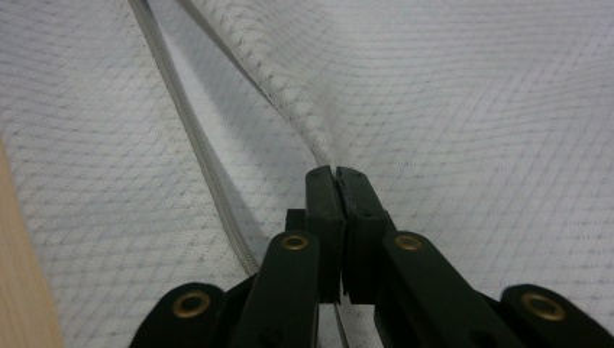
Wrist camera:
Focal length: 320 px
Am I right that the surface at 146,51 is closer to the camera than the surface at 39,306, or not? No.
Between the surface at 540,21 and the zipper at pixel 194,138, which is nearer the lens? The zipper at pixel 194,138.
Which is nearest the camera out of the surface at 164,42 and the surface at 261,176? The surface at 261,176.
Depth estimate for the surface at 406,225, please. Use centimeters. 14.2 cm.
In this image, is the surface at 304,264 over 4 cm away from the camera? Yes.
